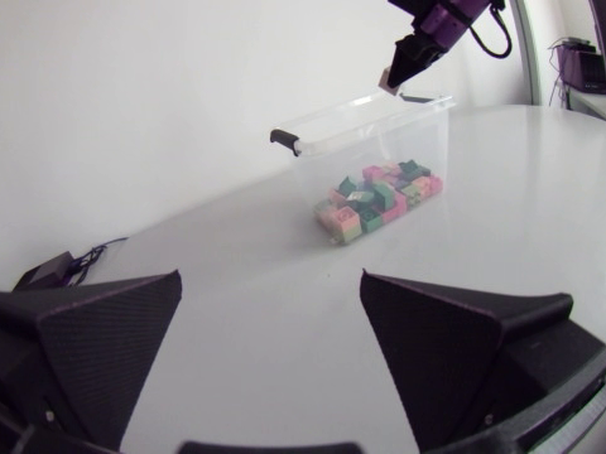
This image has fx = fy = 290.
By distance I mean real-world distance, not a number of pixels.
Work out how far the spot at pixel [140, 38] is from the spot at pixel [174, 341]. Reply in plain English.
A straight line from the spot at pixel [140, 38] to the spot at pixel [174, 341] would be 68.2 cm long.
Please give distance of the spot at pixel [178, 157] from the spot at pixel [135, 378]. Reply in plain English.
Measured in 3D, the distance from the spot at pixel [178, 157] to the spot at pixel [135, 378] is 70.8 cm.
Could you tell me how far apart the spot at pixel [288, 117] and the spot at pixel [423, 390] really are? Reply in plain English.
Straight-line distance, the spot at pixel [288, 117] to the spot at pixel [423, 390]: 75.0 cm.
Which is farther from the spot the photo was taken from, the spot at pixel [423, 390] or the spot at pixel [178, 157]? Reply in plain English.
Of the spot at pixel [423, 390] and the spot at pixel [178, 157], the more distant from the viewpoint is the spot at pixel [178, 157].
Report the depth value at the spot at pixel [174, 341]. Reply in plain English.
The estimated depth of the spot at pixel [174, 341] from the camera is 35.8 cm.
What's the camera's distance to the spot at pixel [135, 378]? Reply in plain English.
The z-distance from the camera to the spot at pixel [135, 378] is 6.9 cm.
